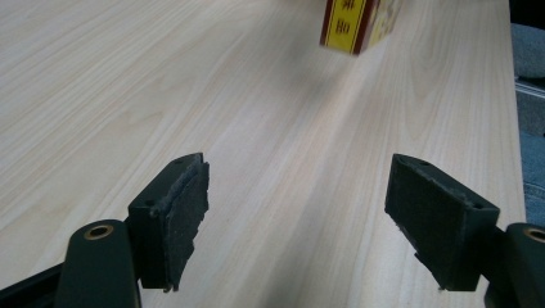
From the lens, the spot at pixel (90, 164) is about 0.172 m away.
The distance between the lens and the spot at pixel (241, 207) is 0.159 m.
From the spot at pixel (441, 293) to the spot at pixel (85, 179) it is 0.205 m.
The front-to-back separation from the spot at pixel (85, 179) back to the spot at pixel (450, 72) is 0.065 m.
